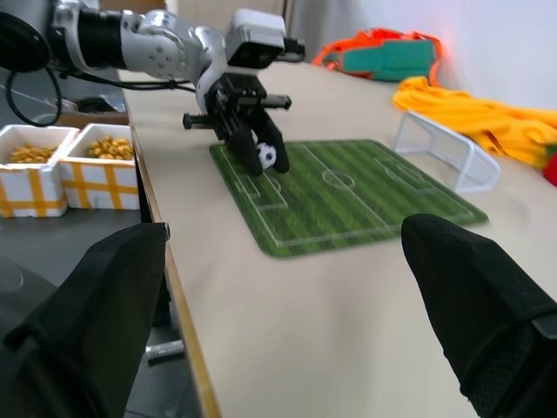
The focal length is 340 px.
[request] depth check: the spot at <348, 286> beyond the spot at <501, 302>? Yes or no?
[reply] yes
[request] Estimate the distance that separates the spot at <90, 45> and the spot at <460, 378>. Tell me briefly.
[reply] As the crow flies, the spot at <90, 45> to the spot at <460, 378> is 16.3 inches.
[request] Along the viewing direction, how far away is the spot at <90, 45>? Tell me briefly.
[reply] In this image, the depth of the spot at <90, 45> is roughly 13.8 inches.
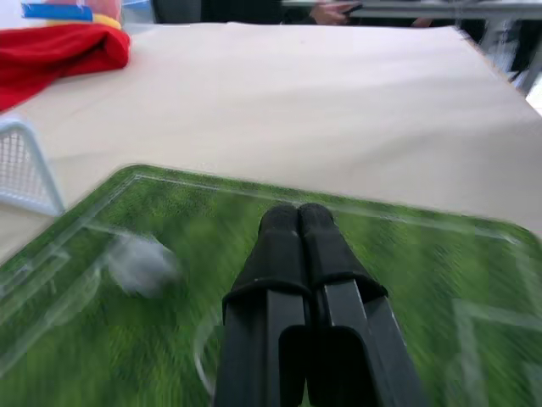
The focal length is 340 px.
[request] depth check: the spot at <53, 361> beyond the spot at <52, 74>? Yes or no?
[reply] no
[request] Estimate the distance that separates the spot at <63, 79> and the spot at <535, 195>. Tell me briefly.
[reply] As the crow flies, the spot at <63, 79> to the spot at <535, 195> is 18.3 inches.
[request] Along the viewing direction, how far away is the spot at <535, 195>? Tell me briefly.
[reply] In this image, the depth of the spot at <535, 195> is roughly 7.3 inches.
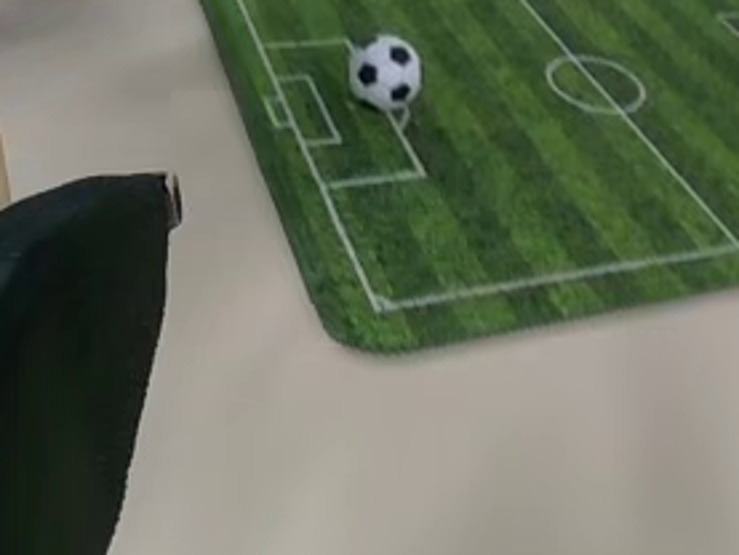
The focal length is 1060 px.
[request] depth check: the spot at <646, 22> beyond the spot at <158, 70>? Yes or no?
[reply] yes
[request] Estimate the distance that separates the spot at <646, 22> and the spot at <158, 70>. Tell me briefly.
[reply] As the crow flies, the spot at <646, 22> to the spot at <158, 70> is 7.3 inches.
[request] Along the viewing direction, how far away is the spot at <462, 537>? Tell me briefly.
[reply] In this image, the depth of the spot at <462, 537> is roughly 8.5 inches.
